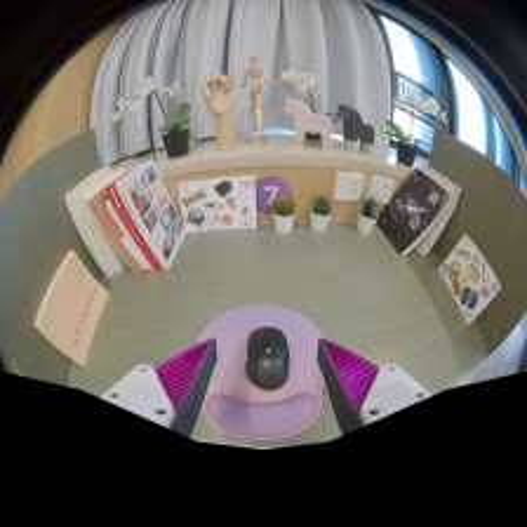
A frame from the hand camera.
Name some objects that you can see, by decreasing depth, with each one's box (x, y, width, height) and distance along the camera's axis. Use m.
- small potted succulent: [358, 195, 21, 40]; 0.553 m
- sticker sheet: [179, 176, 77, 57]; 0.540 m
- small potted succulent: [311, 195, 21, 38]; 0.539 m
- small potted succulent: [273, 198, 23, 35]; 0.528 m
- pink horse figurine: [285, 99, 47, 49]; 0.475 m
- book: [379, 169, 70, 85]; 0.468 m
- white potted orchid: [111, 75, 80, 83]; 0.452 m
- wooden hand model: [202, 71, 36, 80]; 0.379 m
- book: [106, 160, 78, 111]; 0.373 m
- book: [104, 200, 47, 71]; 0.347 m
- book: [87, 186, 59, 87]; 0.316 m
- black computer mouse: [245, 327, 44, 64]; 0.262 m
- purple mouse pad: [198, 306, 127, 134]; 0.245 m

